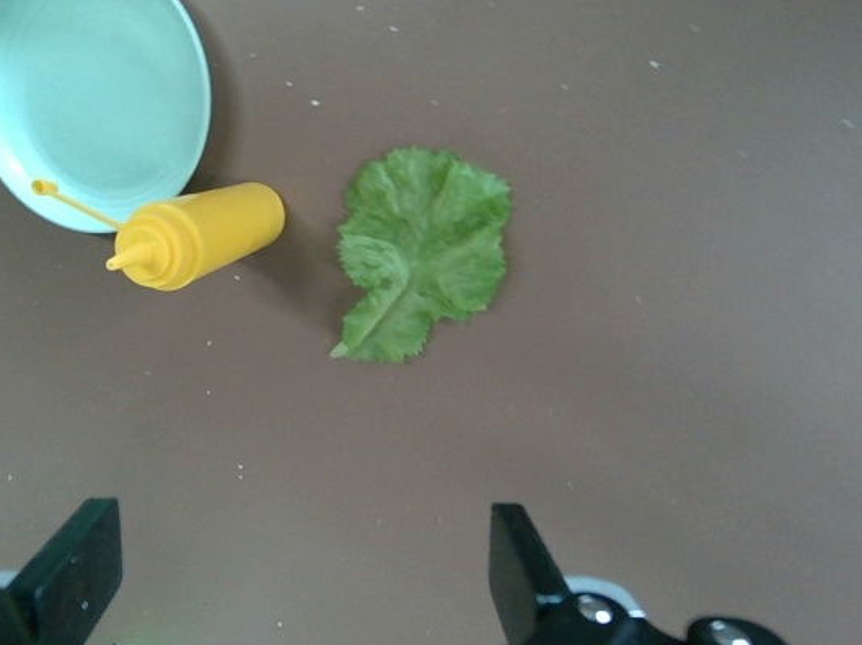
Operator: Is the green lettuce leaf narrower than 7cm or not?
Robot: nope
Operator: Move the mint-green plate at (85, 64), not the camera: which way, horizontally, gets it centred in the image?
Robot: right
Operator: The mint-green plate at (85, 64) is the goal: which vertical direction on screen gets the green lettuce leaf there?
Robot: up
